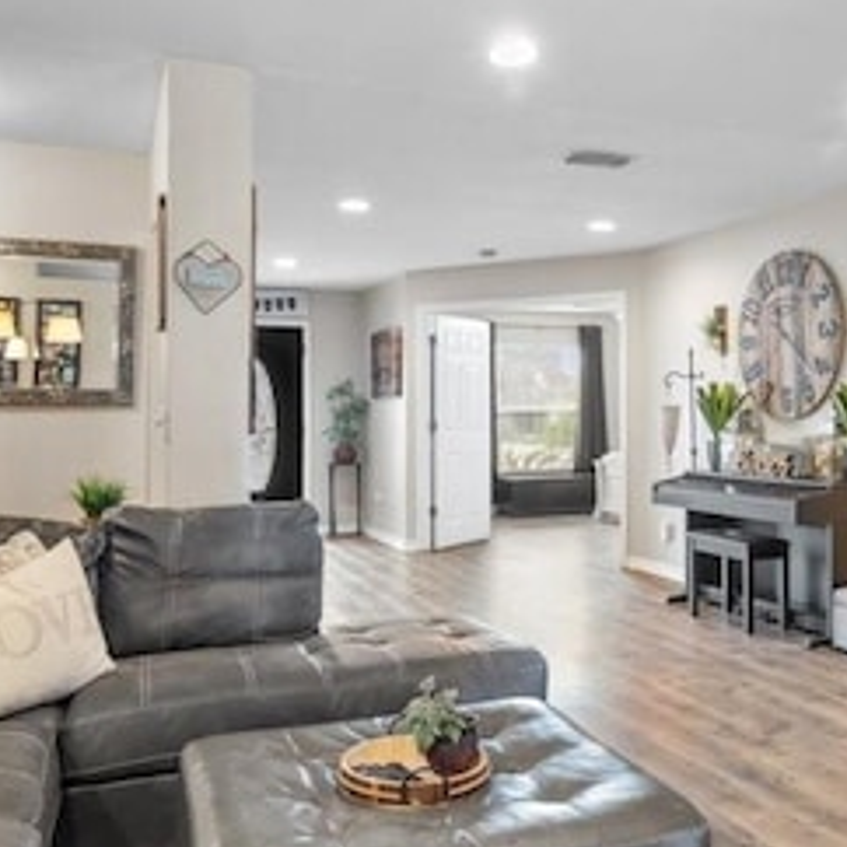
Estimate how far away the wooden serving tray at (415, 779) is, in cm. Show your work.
Edges: (334, 767), (491, 774)
True size ≈ 29.7 cm
Size in the image = √((491 - 334)² + (774 - 767)²) = 157 px
Focal length ≈ 1030 px
Depth = focal length · true size / size in the image = 1030 · 29.7 / 157 = 194.8 cm
